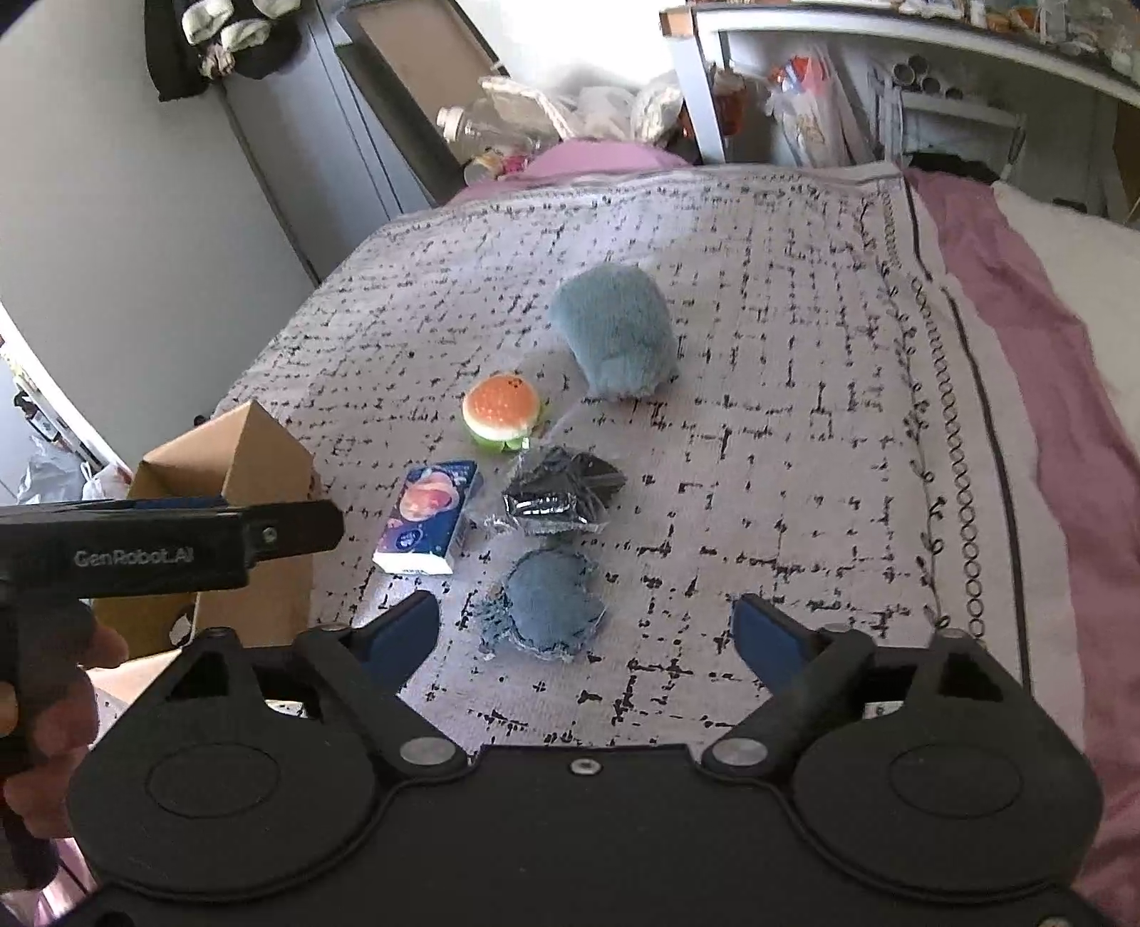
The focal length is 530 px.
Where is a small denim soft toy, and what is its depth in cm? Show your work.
Location: (611, 314)
Edges: (586, 270), (652, 393)
Size in the image = √((652 − 586)² + (393 − 270)²) = 140 px
Real size ≈ 8.9 cm
Depth = focal length × real size ÷ size in the image = 530 × 8.9 ÷ 140 = 33.7 cm
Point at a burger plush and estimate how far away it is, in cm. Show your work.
Location: (500, 407)
Edges: (480, 443), (521, 377)
Size in the image = √((521 − 480)² + (443 − 377)²) = 78 px
Real size ≈ 5.2 cm
Depth = focal length × real size ÷ size in the image = 530 × 5.2 ÷ 78 = 35.3 cm
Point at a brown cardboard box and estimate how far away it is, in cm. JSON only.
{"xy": [243, 458], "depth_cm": 30.1}
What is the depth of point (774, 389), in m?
0.327
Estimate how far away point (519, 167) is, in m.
0.850
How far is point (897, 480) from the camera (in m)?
0.265
